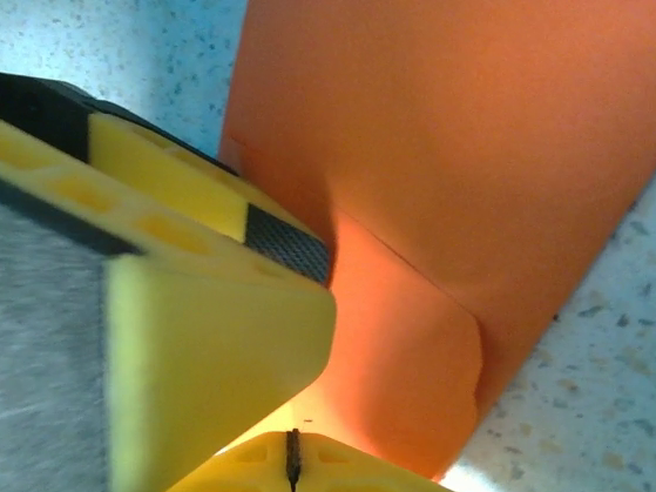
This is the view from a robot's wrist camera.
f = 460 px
What is the lateral distance, with direction, from the gripper tips to the orange paper at (x=467, y=146) (cm)?
Answer:
right by 3.0
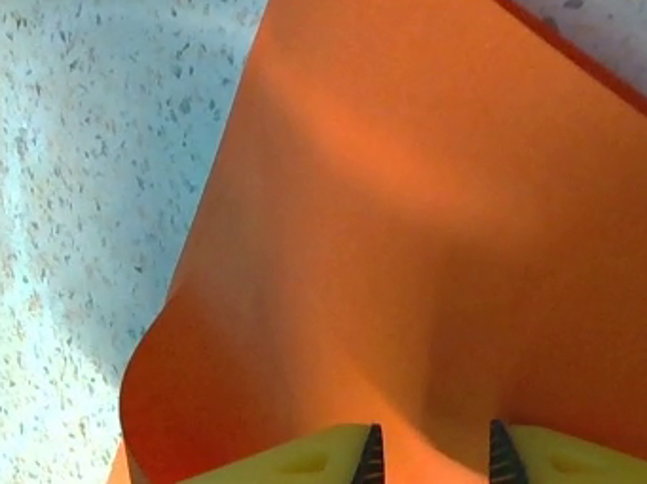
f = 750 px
What is the lateral distance, with direction, from the gripper tips to the orange paper at (x=454, y=232) (cm)?
Answer:
right by 0.2
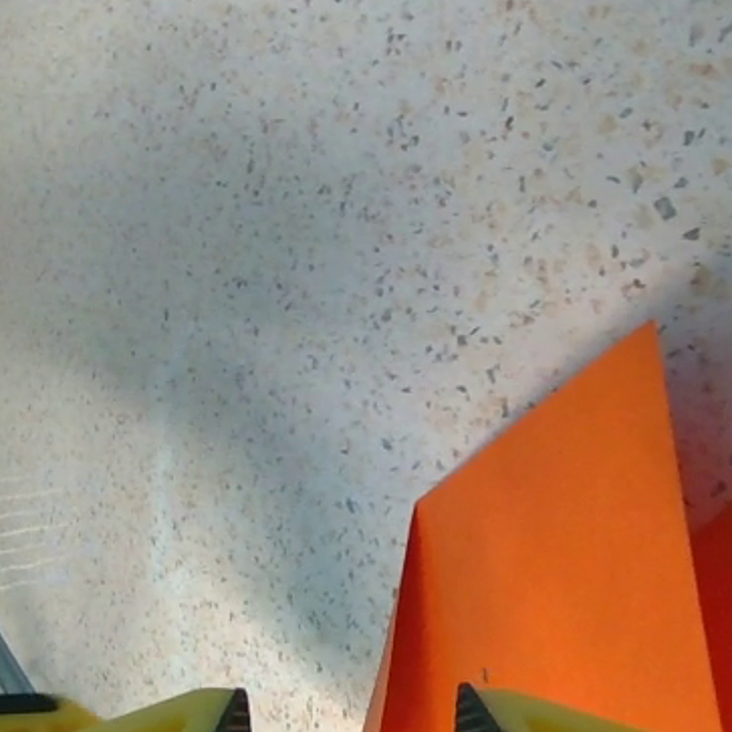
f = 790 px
What is the lateral distance, with direction, from the gripper tips to the paper at (x=555, y=581) (cm)?
Answer:
right by 4.3
